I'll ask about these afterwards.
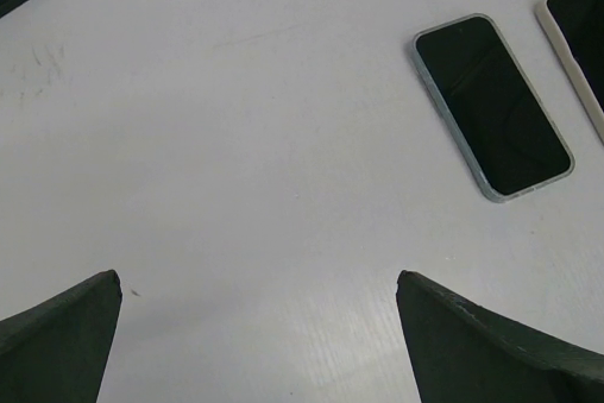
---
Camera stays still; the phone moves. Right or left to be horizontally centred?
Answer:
left
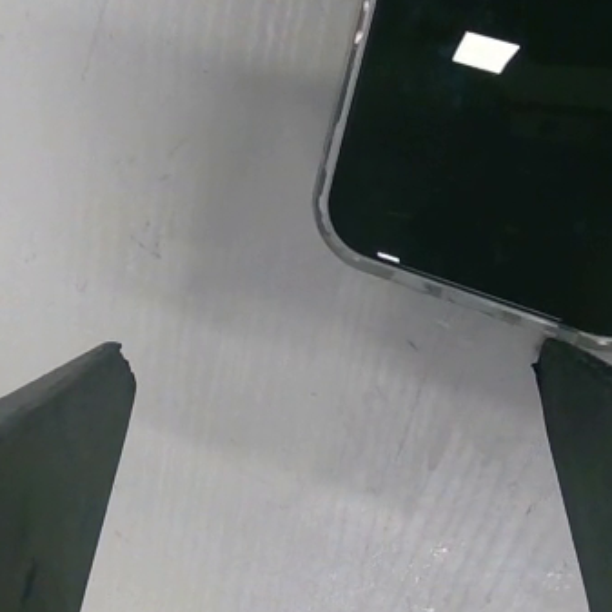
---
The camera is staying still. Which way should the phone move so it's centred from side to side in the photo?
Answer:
left
